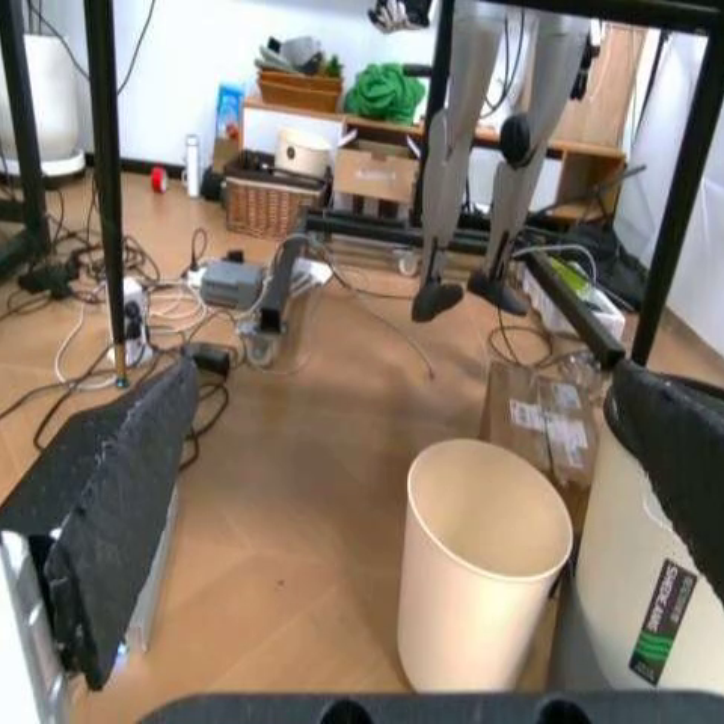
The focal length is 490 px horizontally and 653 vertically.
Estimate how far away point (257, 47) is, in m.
2.422
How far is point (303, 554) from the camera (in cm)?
91.3
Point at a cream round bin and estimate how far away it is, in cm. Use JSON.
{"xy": [487, 524], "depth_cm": 77.9}
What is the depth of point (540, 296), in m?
1.859
